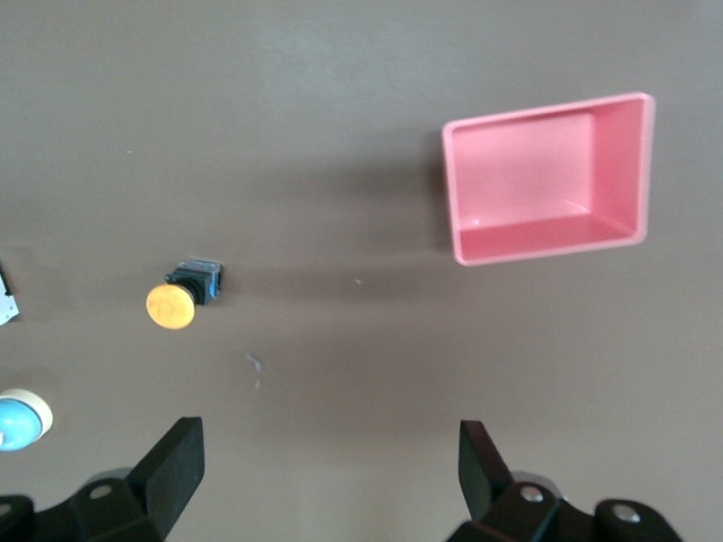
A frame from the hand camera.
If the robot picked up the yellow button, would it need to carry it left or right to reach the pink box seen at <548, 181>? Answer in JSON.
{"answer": "right"}
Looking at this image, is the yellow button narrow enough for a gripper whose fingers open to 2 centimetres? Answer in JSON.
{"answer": false}
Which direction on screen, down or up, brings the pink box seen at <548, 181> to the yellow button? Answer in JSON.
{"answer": "down"}
